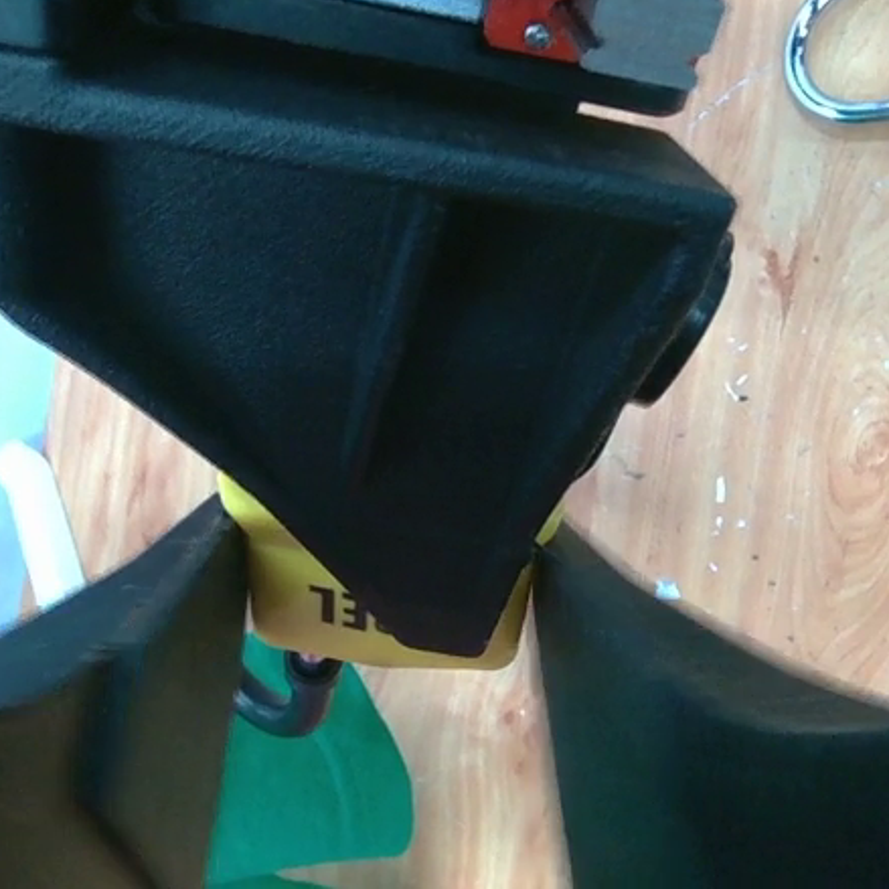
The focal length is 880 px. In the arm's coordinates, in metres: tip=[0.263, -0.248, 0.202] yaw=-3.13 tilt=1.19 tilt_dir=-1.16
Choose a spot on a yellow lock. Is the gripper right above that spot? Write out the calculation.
Yellow lock: pixel (310, 616)
Spot straight below the gripper: (792, 540)
Error right in the image ≈ 0.001 m
Error up in the image ≈ -0.015 m
Image right, in the arm's axes = (cos(yaw), sin(yaw)) = (cos(-3.13), sin(-3.13)) = (-1.000, -0.012)
Image up, in the arm's axes = (-sin(yaw), cos(yaw)) = (0.012, -1.000)
Move = error right × image right + error up × image up = 0.001 × (-1.000, -0.012) + (-0.015) × (0.012, -1.000) = (-0.001, 0.015) m
Goal = tip + move = (0.263, -0.248) + (-0.001, 0.015) = (0.262, -0.233) m
Length of the move = √((-0.001)² + 0.015²) = 0.015 m
Lined up (within 0.02 m)? 0.015 < 0.02, so yes
